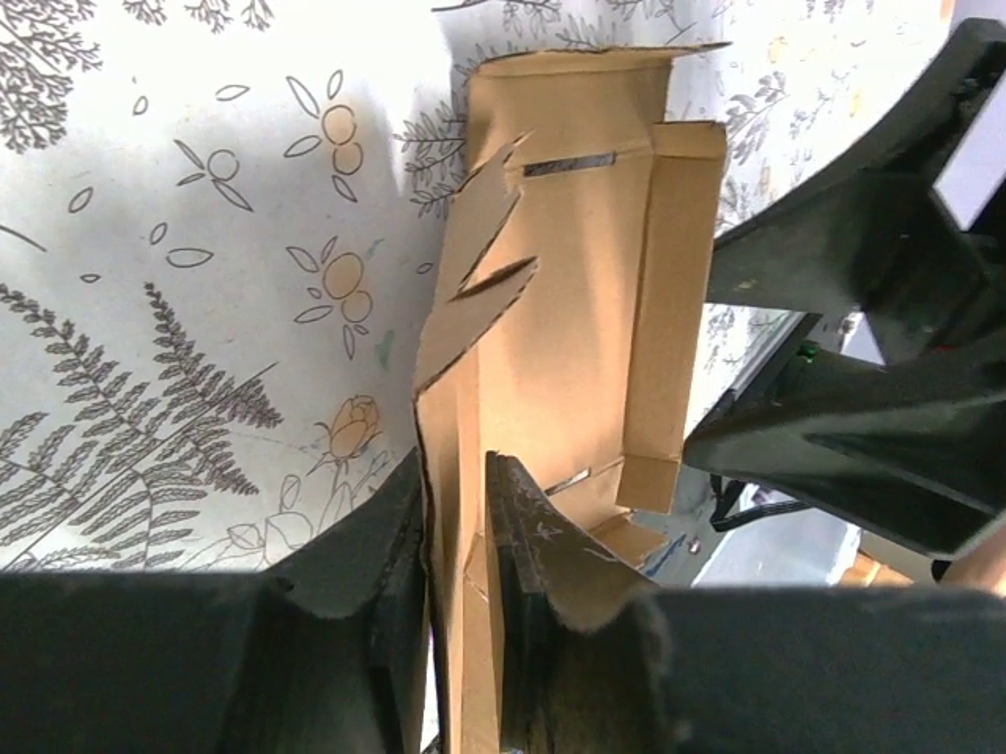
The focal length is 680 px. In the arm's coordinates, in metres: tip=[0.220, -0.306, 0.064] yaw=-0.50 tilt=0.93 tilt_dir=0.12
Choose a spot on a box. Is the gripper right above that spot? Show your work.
Box: at (561, 298)
Where the gripper would land: (324, 401)
Offset right in the picture ≈ 0.091 m
Offset up in the picture ≈ 0.013 m
Picture right, in the arm's axes = (cos(yaw), sin(yaw)) = (cos(-0.50), sin(-0.50)) = (0.878, -0.479)
Picture up, in the arm's axes = (-sin(yaw), cos(yaw)) = (0.479, 0.878)
Move = offset right · picture right + offset up · picture up = 0.091 · (0.878, -0.479) + 0.013 · (0.479, 0.878) = (0.086, -0.032) m
Target = tip + move = (0.220, -0.306) + (0.086, -0.032) = (0.306, -0.338) m
Distance to move = √(0.086² + (-0.032)²) = 0.092 m
Lined up (within 0.02 m)? 0.092 ≥ 0.02, so no
